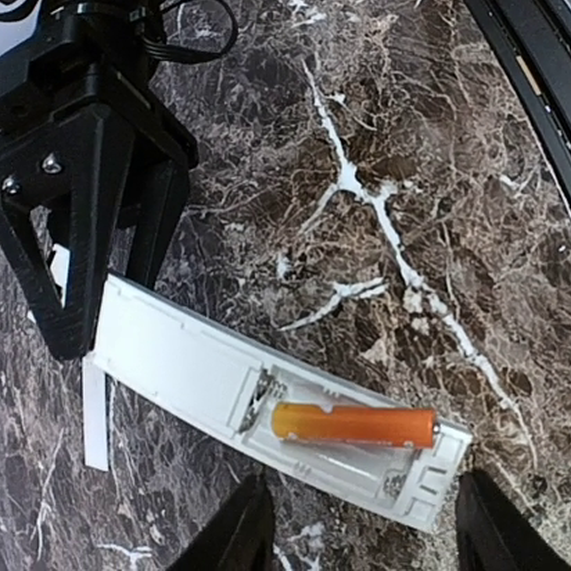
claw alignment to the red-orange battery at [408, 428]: Right: 1.0 cm and up: 0.1 cm
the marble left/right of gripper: Right
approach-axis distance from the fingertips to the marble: 18.7 cm
